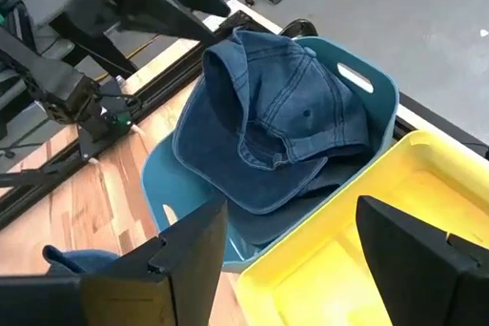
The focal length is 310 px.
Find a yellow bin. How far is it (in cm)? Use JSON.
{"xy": [305, 286], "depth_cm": 34.1}
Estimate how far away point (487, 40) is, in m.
1.421
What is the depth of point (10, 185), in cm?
57.9
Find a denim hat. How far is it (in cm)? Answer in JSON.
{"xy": [274, 112], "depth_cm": 36.0}
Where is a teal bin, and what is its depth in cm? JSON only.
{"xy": [176, 189], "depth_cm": 39.0}
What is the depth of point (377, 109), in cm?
33.7
